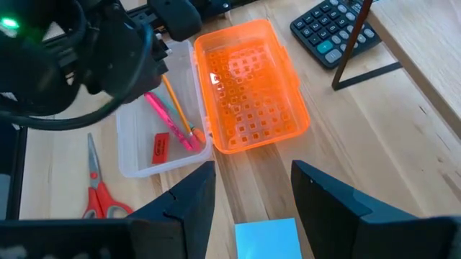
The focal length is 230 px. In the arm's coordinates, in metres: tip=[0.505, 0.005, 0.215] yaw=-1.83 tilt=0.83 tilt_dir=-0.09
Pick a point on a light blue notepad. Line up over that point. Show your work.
Light blue notepad: at (268, 241)
Where the gripper would land: (271, 216)
Offset right in the image ≈ -0.007 m
Offset up in the image ≈ -0.030 m
Image right, in the arm's axes = (cos(yaw), sin(yaw)) = (cos(-1.83), sin(-1.83)) = (-0.256, -0.967)
Image up, in the arm's axes = (-sin(yaw), cos(yaw)) = (0.967, -0.256)
Move = offset right × image right + offset up × image up = -0.007 × (-0.256, -0.967) + (-0.030) × (0.967, -0.256) = (-0.027, 0.014) m
Target = tip + move = (0.505, 0.005) + (-0.027, 0.014) = (0.478, 0.019) m
Distance to move = √((-0.027)² + 0.014²) = 0.030 m
Lined up before moving (within 0.02 m)? 0.030 ≥ 0.02, so no
